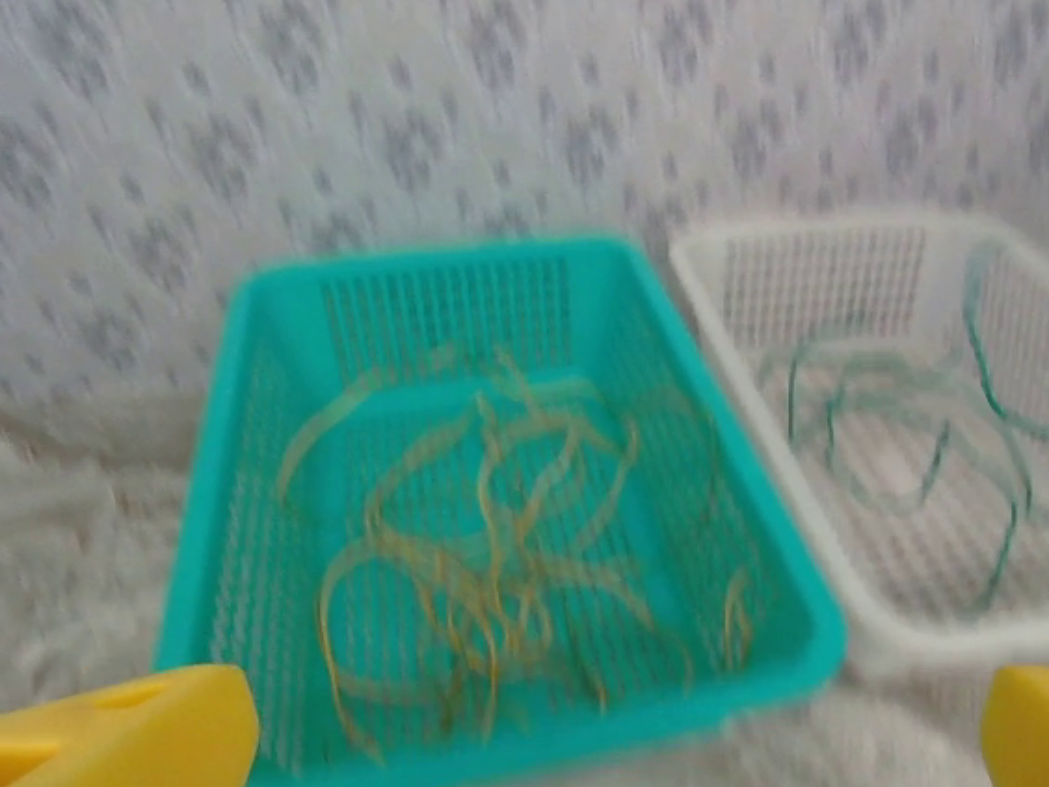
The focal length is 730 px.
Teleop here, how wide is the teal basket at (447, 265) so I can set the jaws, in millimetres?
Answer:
Approximately 263 mm.
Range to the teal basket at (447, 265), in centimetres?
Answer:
Approximately 49.1 cm.
